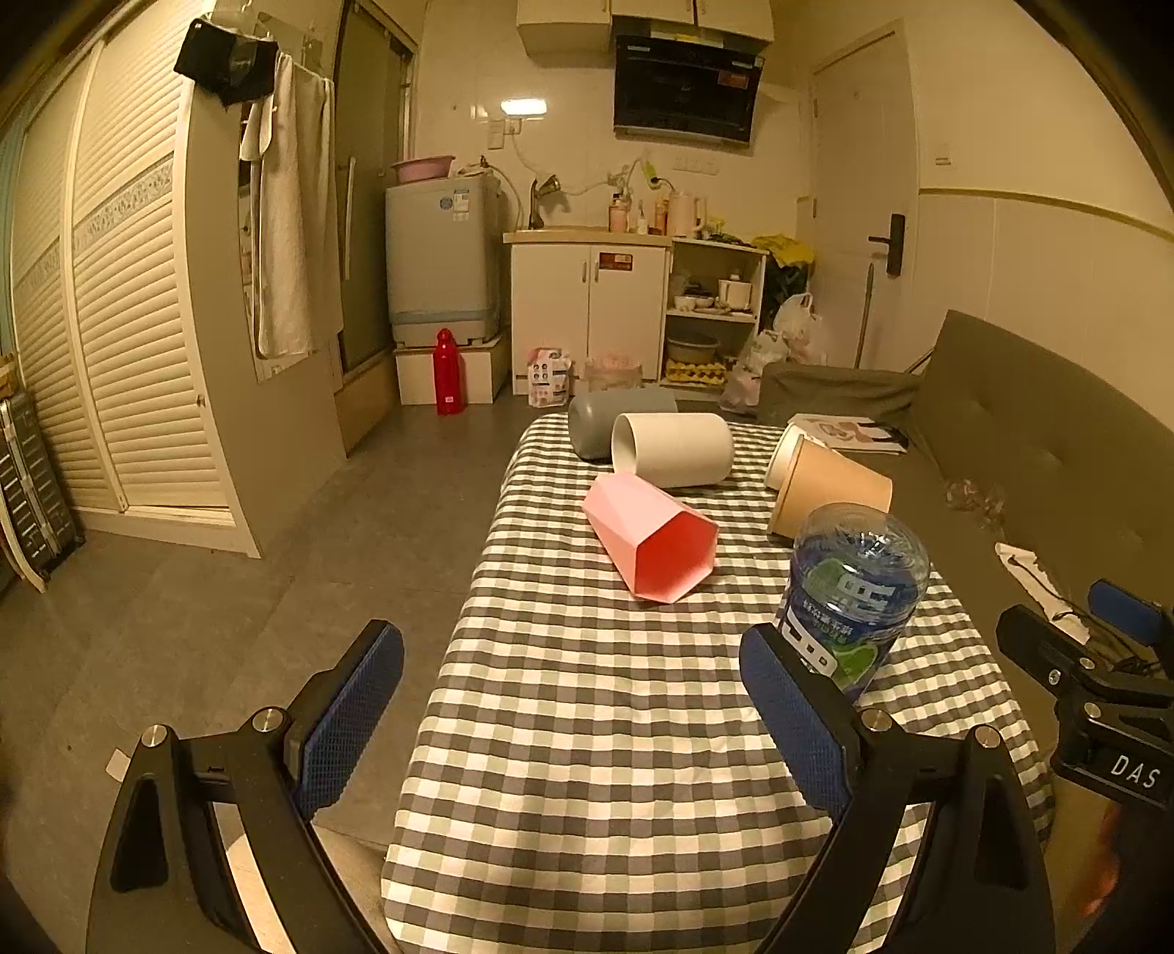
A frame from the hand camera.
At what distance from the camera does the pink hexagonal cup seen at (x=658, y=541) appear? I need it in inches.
around 10.2 in
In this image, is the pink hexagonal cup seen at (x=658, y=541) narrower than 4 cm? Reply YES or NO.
NO
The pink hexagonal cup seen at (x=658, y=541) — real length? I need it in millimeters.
around 102 mm
